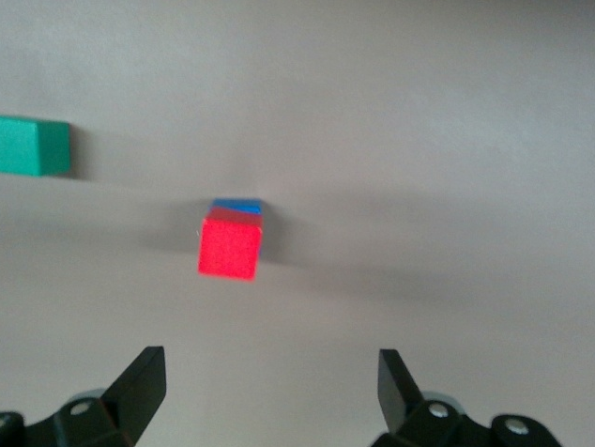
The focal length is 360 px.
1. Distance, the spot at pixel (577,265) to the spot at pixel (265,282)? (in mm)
About 381 mm.
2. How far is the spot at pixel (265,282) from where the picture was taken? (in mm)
About 422 mm.
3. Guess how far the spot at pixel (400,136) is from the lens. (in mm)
About 387 mm.
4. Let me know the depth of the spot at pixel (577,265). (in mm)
About 438 mm.
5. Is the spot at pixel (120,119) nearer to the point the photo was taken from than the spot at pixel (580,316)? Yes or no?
Yes.
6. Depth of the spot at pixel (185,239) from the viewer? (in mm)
About 404 mm.
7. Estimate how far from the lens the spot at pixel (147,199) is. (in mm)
About 390 mm.
